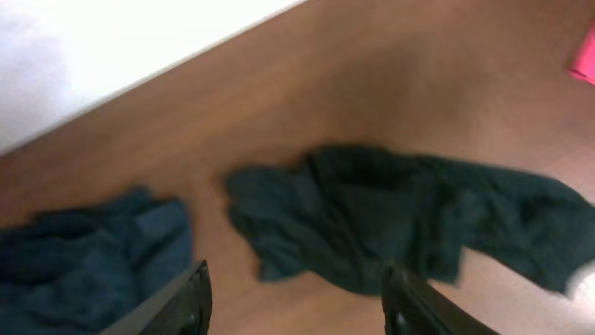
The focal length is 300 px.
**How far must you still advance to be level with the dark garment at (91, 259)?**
roughly 0.215 m

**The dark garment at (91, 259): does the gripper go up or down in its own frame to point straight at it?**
down

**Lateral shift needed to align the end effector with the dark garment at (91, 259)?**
left by 0.259 m

